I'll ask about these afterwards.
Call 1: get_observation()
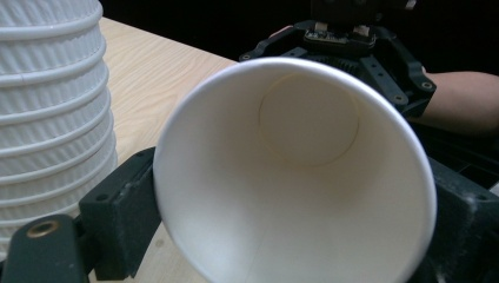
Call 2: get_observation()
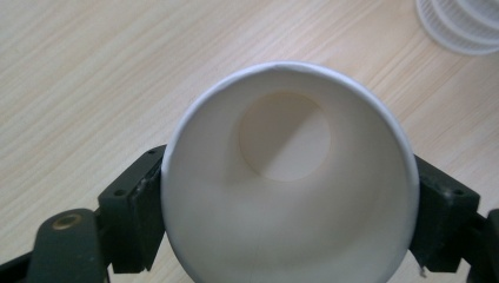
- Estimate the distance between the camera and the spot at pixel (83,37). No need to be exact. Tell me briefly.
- Depth: 19 centimetres.
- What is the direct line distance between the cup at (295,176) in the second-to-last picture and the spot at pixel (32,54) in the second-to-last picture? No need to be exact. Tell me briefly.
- Best guess: 11 centimetres.
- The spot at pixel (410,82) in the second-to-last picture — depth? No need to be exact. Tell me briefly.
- Somewhere near 15 centimetres.
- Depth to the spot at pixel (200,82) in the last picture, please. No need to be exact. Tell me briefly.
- Maybe 19 centimetres.
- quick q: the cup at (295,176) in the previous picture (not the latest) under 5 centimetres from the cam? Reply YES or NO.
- NO
